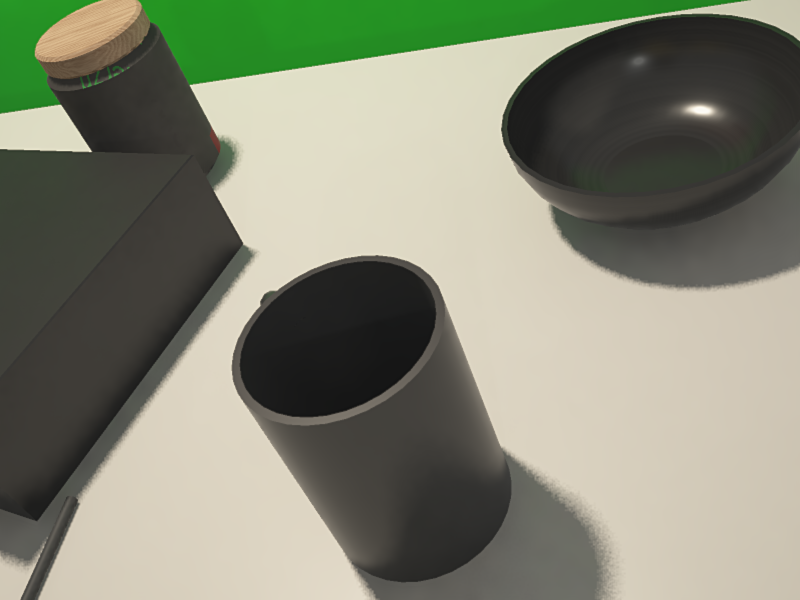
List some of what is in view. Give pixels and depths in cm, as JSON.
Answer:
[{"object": "mug", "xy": [391, 452], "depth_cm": 29.1}]

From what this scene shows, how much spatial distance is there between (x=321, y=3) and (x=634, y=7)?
0.285 metres

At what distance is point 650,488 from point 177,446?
22.1cm

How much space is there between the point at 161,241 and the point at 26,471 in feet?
0.437

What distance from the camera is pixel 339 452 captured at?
288 mm

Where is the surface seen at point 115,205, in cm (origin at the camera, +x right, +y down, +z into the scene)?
(-15.0, -5.0, 47.6)

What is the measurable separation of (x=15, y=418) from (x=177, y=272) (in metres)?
0.118

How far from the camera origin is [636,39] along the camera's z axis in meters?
0.486

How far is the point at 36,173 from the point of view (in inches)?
20.88

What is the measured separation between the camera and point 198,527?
0.395 m

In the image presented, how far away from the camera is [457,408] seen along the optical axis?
0.304m

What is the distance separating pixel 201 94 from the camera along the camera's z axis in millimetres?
690

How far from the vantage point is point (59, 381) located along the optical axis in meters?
0.428

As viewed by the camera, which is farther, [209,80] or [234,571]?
[209,80]

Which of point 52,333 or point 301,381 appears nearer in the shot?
point 301,381

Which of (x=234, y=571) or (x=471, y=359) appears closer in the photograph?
(x=234, y=571)

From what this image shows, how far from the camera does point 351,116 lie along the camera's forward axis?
600mm

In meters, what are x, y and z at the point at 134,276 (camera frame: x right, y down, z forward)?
(-0.136, -0.012, 0.462)
